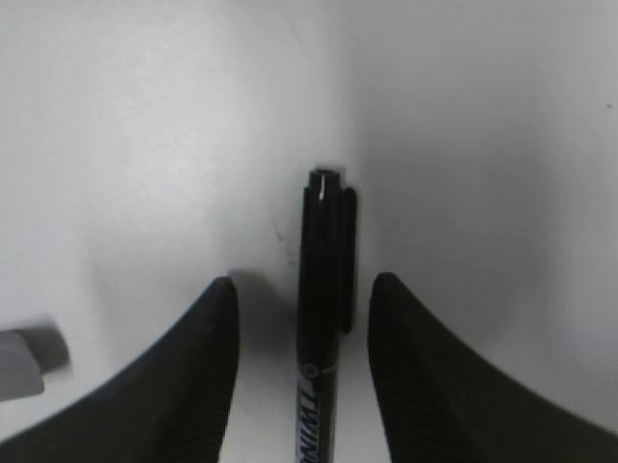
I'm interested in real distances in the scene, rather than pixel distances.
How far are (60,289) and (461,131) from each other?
0.106 m

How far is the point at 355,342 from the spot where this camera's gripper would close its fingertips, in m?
0.018

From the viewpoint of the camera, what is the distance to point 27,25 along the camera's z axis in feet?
0.340

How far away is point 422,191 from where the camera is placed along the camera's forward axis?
0.387ft

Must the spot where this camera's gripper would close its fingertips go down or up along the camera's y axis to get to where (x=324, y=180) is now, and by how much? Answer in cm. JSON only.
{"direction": "up", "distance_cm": 3.3}

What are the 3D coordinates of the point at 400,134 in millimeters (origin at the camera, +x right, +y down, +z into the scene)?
(21, -19, 114)

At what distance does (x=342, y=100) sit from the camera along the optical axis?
11.1cm

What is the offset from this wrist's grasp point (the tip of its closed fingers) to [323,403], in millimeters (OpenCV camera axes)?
(5, 23, 1)

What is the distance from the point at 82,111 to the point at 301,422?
3.68 inches

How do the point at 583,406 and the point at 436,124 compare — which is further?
the point at 583,406

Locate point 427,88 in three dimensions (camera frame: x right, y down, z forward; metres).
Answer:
(0.027, -0.029, 0.112)

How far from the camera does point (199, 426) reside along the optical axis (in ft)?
0.265

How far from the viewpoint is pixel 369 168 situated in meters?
0.116

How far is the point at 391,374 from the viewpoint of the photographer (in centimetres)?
9.9

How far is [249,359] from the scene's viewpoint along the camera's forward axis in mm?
128

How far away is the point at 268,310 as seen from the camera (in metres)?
0.124

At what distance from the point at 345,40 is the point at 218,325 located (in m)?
0.068

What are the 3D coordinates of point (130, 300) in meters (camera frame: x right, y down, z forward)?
(-0.046, 0.022, 0.121)

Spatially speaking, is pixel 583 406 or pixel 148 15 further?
pixel 583 406

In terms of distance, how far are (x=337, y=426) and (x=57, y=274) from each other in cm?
8.5

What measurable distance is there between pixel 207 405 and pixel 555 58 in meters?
0.107

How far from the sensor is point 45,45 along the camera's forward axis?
0.105 meters

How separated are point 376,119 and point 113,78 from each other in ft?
0.199

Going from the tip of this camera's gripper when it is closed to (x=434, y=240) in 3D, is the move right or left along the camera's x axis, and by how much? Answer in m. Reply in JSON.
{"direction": "right", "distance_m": 0.033}
